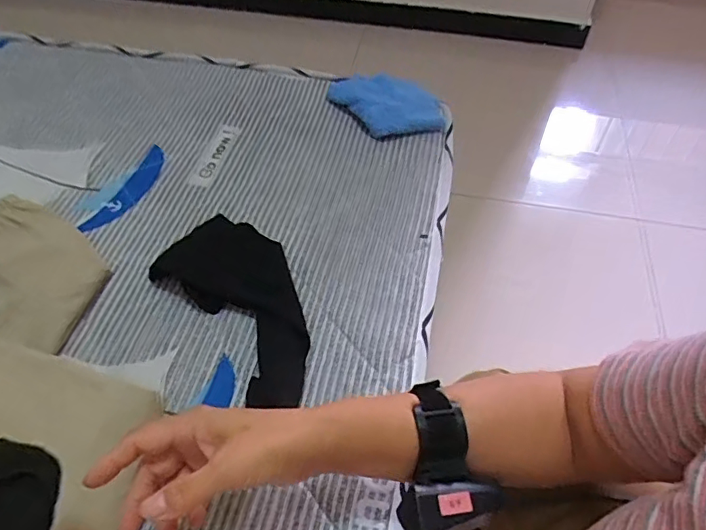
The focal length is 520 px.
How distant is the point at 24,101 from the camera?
79.1 cm

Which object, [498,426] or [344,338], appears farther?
[344,338]

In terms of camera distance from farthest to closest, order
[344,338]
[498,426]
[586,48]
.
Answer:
[586,48]
[344,338]
[498,426]

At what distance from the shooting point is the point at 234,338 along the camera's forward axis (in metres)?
0.529

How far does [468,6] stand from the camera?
6.163 feet

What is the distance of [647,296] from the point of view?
4.934 feet

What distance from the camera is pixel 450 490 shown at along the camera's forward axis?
0.346 metres

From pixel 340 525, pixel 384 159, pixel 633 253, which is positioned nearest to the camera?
pixel 340 525

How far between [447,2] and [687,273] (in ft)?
3.997

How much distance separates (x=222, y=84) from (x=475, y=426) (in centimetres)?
66.6

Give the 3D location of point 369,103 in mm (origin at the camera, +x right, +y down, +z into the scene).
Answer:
(24, -238, 763)

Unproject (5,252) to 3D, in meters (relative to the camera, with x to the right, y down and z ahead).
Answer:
(-0.390, -0.014, 0.582)

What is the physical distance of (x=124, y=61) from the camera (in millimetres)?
852

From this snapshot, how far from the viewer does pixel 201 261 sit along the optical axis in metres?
0.554

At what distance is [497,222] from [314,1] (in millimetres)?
1254

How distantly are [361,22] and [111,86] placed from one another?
143.4 centimetres

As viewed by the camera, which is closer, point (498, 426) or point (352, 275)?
point (498, 426)

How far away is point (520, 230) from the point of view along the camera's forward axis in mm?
1421

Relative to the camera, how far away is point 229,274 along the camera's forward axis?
0.546 meters

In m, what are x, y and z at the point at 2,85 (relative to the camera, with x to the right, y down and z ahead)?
(-0.549, -0.281, 0.812)

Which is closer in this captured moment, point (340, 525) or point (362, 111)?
point (340, 525)

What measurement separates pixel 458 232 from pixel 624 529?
120.9 centimetres

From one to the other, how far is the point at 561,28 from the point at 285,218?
5.807 feet
